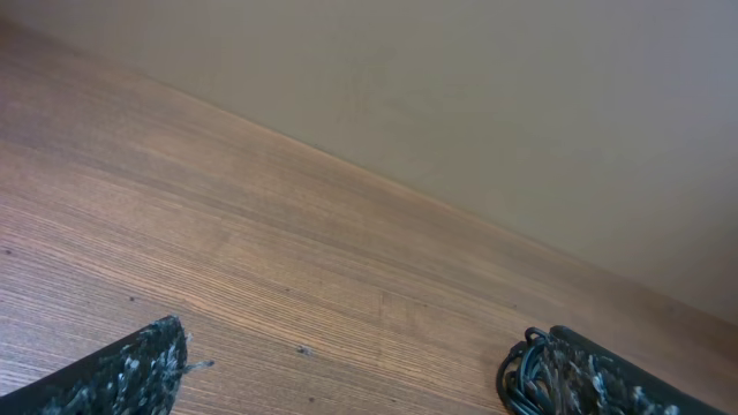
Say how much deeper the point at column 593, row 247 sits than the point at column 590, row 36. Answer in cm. 17.1
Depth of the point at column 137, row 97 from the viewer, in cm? 50.5
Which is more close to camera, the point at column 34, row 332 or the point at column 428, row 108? point at column 34, row 332
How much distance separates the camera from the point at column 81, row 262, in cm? 27.2
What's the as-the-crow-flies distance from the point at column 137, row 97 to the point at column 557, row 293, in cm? 65.9
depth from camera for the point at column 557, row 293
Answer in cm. 55.3
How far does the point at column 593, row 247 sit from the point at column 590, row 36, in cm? 37.2
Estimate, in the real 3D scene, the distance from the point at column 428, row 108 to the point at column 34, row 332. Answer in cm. 51.6
